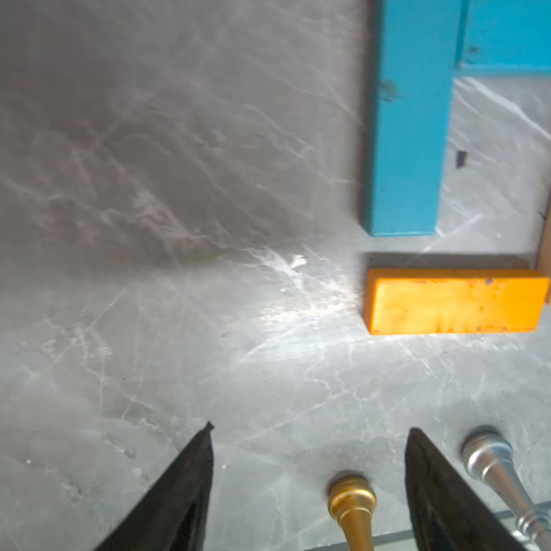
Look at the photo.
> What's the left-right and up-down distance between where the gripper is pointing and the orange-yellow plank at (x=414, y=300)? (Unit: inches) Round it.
2 inches to the right and 0 inches up, then it's aligned.
